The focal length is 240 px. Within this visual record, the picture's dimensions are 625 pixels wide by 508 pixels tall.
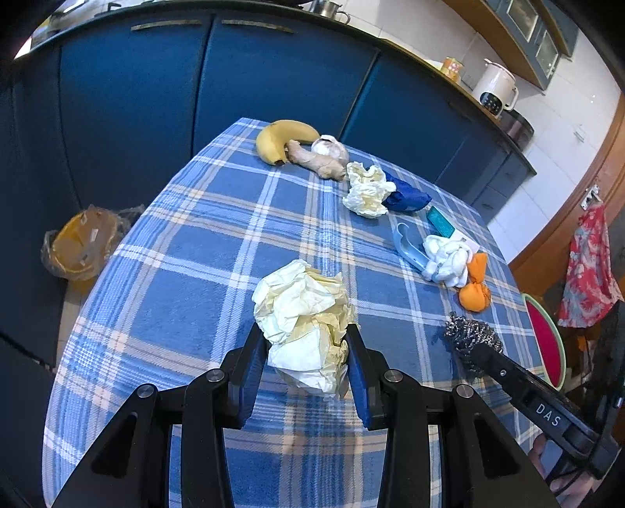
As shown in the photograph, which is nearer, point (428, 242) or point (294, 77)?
point (428, 242)

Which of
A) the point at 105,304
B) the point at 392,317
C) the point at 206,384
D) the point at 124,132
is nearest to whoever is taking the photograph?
the point at 206,384

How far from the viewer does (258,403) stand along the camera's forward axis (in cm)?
12.0

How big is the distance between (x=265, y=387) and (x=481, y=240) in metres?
0.43

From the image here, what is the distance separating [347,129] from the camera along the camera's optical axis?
56.8 centimetres

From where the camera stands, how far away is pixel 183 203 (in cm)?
19.5

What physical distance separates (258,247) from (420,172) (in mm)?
790

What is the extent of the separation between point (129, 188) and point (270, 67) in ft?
1.56

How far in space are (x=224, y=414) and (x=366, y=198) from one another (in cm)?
23.2

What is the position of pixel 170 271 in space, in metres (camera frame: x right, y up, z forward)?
(-0.097, -0.003, 0.151)

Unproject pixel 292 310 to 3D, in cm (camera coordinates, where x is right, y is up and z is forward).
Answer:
(-0.6, -1.8, 9.7)

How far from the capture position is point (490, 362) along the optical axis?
0.14m

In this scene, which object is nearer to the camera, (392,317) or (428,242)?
(392,317)

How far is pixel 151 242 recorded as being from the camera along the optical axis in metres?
0.16

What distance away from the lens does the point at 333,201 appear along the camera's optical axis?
0.871ft

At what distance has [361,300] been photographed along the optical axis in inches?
7.49

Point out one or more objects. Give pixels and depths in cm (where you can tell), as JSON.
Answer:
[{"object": "bin", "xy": [79, 245]}, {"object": "knobbly ginger root", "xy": [314, 160], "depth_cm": 28.4}, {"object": "counter", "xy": [371, 40]}]

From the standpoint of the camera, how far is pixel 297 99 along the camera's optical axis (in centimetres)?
46.7
